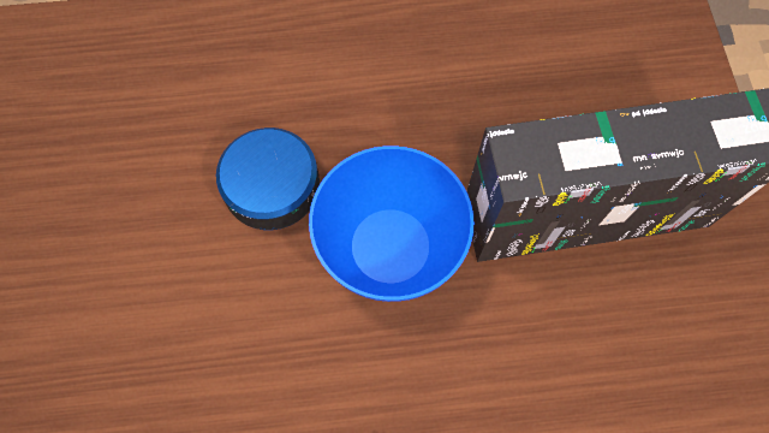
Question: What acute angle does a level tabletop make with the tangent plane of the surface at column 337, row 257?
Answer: About 62 degrees

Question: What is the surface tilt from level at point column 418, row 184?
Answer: About 64 degrees

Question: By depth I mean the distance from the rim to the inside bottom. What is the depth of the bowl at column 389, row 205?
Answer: About 62 mm

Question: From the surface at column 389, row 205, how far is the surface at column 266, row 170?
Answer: About 110 mm

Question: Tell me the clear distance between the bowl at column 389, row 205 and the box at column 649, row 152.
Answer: About 7 mm

